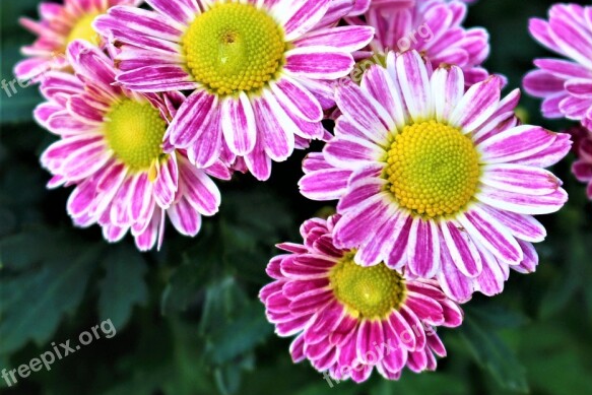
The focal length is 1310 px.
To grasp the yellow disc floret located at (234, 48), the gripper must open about two centimetres.
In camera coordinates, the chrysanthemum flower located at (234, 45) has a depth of twenty-two centimetres.
